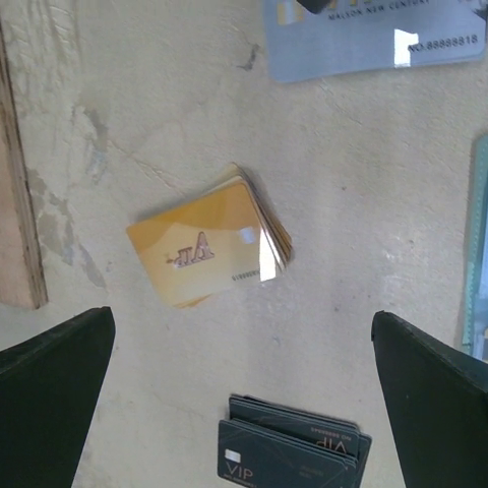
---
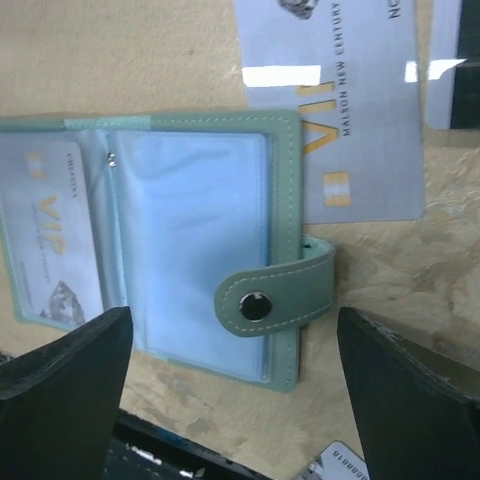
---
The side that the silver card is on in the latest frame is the left.
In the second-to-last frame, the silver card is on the right.
